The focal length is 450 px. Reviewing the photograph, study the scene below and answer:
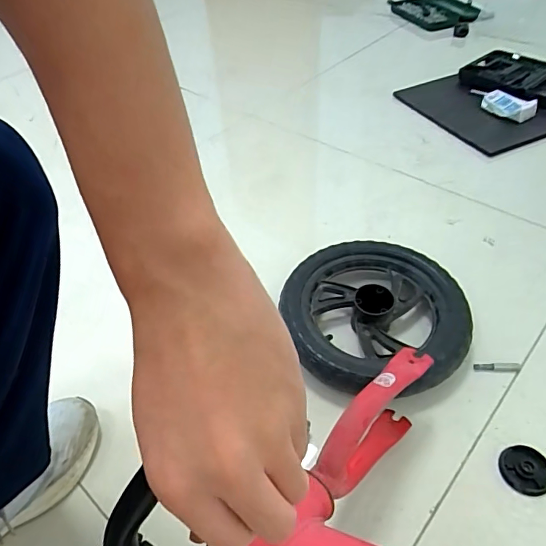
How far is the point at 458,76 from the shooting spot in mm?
1190

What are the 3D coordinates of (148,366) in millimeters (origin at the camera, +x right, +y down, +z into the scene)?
(-51, 38, 183)

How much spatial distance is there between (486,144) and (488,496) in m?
0.730

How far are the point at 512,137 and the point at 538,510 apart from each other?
777 mm

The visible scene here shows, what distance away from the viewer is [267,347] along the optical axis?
0.188 metres

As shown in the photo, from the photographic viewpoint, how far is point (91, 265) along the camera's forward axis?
2.551 feet

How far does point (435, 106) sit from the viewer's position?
110.9 centimetres

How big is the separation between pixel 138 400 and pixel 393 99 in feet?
3.877

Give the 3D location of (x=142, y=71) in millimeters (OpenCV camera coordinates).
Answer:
(-53, -81, 182)

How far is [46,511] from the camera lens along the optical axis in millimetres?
512

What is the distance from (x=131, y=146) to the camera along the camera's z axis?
0.589 feet

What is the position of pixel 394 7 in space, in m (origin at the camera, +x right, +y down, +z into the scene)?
(0.437, -0.962, 1.663)

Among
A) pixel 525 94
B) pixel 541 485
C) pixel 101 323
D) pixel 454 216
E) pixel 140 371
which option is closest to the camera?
pixel 140 371

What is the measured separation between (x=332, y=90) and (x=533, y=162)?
566 mm

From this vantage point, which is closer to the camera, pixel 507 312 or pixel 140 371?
pixel 140 371

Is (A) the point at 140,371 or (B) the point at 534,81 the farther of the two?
(B) the point at 534,81

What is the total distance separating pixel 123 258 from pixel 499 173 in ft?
2.987

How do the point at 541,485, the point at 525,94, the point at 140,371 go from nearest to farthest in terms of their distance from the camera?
1. the point at 140,371
2. the point at 541,485
3. the point at 525,94

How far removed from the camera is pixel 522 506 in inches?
19.47

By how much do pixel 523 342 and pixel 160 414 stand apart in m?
0.607

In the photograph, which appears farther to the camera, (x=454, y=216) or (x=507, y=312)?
(x=454, y=216)

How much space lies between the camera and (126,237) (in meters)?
0.181

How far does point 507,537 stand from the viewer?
477 millimetres
